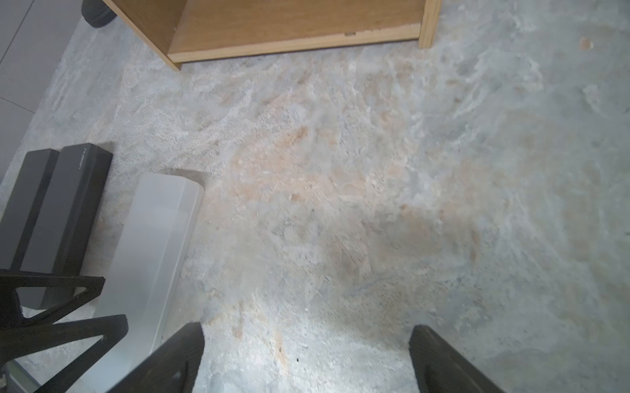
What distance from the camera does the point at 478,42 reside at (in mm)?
192

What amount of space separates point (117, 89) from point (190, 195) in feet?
0.923

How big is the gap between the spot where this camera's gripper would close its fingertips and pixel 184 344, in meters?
0.048

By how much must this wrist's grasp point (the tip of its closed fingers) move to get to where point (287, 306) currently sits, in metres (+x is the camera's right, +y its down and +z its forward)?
(-0.017, 0.030, 0.094)

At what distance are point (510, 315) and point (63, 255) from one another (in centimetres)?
45.8

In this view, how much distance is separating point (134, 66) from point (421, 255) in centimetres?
48.8

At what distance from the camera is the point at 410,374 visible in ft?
0.498

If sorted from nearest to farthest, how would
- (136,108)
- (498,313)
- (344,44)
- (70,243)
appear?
(498,313), (344,44), (70,243), (136,108)

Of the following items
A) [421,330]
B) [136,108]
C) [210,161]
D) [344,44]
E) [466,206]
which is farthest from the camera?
[136,108]

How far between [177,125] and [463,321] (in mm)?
357

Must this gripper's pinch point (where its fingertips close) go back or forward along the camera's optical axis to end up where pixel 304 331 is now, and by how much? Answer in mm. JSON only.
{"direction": "forward", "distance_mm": 85}

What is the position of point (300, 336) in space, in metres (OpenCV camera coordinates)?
(-0.005, 0.100, 0.180)

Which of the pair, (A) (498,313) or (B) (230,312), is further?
(B) (230,312)

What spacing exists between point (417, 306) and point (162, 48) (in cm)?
39.8

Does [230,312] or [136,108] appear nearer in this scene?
[230,312]

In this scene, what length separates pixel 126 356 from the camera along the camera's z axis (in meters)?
0.229

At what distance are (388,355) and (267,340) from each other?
97 millimetres

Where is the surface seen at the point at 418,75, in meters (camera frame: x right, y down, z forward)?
(0.102, -0.110, 0.201)

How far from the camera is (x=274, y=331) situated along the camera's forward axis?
0.616ft

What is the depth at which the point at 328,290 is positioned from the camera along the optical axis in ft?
0.597

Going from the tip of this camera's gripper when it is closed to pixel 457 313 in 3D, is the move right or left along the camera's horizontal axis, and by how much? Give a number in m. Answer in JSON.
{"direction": "right", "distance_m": 0.104}

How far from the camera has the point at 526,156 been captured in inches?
6.34

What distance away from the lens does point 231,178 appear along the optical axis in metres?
0.242

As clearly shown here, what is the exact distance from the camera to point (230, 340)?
0.649 ft

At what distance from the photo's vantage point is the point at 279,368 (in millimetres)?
179

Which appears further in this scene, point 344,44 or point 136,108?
point 136,108

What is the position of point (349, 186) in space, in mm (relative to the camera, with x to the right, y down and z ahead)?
(38, -15, 198)
